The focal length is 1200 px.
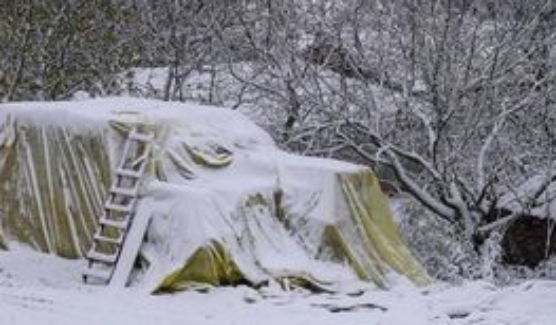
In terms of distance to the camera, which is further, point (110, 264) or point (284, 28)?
point (284, 28)

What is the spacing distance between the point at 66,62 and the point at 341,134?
6.70 meters

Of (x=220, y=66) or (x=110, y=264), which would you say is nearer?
(x=110, y=264)

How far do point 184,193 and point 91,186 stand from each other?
1741 mm

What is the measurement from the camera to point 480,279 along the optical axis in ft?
50.0

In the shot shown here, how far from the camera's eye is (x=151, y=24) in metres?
23.9

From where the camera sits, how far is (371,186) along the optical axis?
15.4 meters

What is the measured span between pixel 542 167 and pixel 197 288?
7804 millimetres

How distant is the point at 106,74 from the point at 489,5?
24.4 feet

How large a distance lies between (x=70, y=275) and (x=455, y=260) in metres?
5.27

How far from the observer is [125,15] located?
2373 centimetres

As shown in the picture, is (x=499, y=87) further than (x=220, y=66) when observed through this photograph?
No

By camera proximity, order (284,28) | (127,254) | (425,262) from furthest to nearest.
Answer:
1. (284,28)
2. (425,262)
3. (127,254)

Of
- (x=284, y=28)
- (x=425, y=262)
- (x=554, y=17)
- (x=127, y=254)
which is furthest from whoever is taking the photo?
(x=554, y=17)

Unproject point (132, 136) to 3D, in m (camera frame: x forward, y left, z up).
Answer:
(14.87, 1.80, 0.33)

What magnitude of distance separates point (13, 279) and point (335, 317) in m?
4.50

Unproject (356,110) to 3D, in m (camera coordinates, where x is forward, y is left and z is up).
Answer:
(19.14, -1.25, 0.83)

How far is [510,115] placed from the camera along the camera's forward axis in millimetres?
18918

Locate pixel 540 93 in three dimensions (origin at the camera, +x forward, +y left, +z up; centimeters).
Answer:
(1875, -412, 108)

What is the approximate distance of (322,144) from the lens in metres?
19.6

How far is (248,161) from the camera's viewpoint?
49.2 ft

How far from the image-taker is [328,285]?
14255 mm

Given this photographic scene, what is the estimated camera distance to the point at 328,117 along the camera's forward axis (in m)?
19.2
